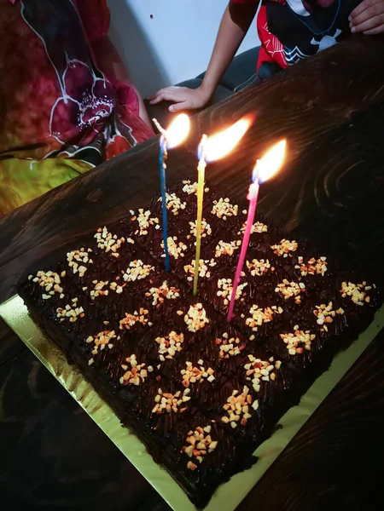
From the image, the width of the chocolate cake is estimated at 23cm.
The chocolate cake and the pink candle at (253,197) differ in depth, and the closer of them is the pink candle.
A ruler laid along the pink candle at (253,197) would read about 13cm.
The real-world distance between the yellow candle at (199,208) and the blue candle at (166,144) is approximately 6cm.
